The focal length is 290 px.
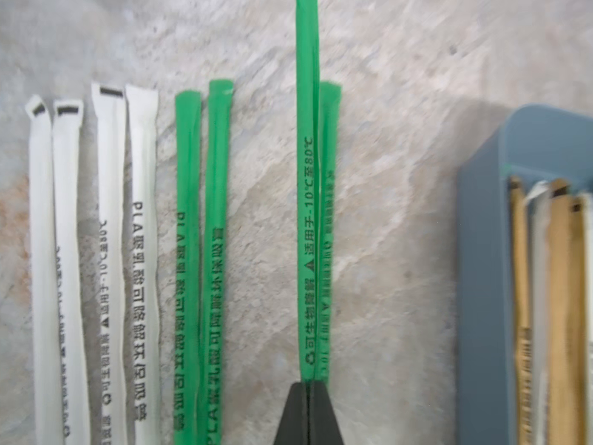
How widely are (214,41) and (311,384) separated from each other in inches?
7.20

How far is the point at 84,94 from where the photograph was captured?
160mm

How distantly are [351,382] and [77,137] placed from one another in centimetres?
17.9

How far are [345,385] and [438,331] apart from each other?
0.188 feet

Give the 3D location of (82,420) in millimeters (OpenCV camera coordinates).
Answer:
(-90, 78, 122)

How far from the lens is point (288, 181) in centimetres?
16.2

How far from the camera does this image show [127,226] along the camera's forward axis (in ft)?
0.478

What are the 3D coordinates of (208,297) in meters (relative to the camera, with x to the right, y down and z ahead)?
(-0.041, 0.033, 0.136)

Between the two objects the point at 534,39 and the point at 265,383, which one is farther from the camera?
the point at 534,39

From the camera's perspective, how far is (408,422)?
13.8 cm

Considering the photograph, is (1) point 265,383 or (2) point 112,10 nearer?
(1) point 265,383

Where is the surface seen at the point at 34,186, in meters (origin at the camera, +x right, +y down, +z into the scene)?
(-0.124, -0.016, 0.142)

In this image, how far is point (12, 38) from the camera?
0.163 meters

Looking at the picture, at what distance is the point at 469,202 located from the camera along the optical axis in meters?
0.157

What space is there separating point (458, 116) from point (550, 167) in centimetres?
6.3

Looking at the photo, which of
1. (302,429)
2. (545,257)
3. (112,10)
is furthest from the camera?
(112,10)

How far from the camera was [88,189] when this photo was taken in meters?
0.148

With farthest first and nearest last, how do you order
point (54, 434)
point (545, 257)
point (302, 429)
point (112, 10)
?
point (112, 10) → point (545, 257) → point (54, 434) → point (302, 429)

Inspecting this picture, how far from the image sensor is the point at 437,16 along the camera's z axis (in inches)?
8.11

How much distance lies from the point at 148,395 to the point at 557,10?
37.1 centimetres

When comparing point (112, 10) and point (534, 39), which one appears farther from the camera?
point (534, 39)

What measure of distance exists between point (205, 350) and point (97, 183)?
0.094 metres

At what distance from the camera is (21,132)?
0.151m
